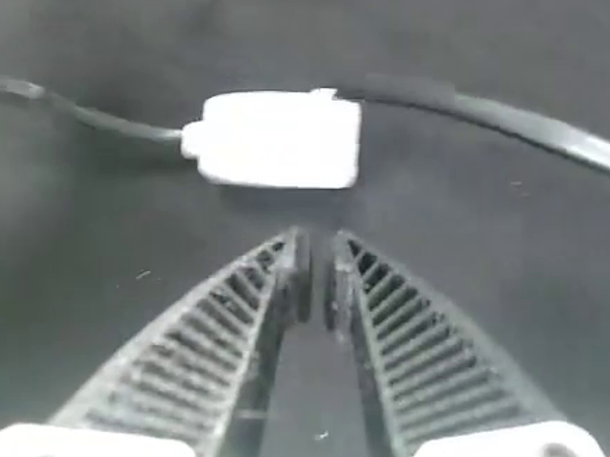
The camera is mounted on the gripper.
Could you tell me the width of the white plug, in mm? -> 32mm
